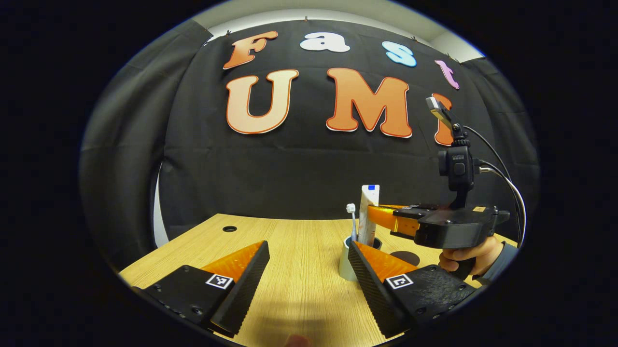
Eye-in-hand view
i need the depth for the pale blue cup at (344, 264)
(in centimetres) Roughly 27.4 centimetres.
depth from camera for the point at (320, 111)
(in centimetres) 57.2 centimetres.
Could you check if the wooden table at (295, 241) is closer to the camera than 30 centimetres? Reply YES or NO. NO
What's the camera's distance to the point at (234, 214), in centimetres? Depth: 64.3 centimetres.
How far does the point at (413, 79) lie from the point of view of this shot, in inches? 20.6 inches or so.
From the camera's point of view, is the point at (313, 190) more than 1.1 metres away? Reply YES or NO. NO
